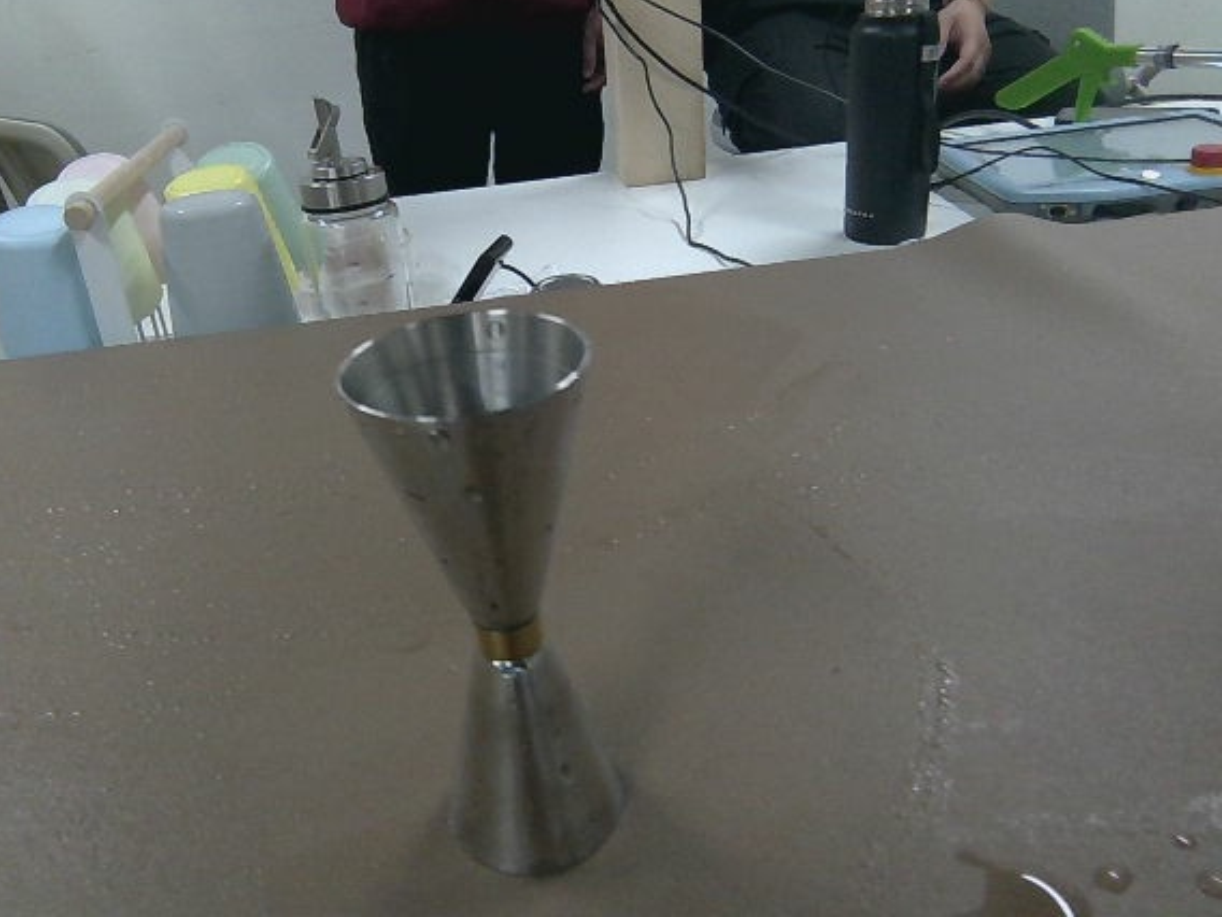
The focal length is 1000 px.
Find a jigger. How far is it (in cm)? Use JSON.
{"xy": [482, 463], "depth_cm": 17.2}
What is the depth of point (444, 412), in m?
0.204
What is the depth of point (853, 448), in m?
0.368
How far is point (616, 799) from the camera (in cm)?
23.2
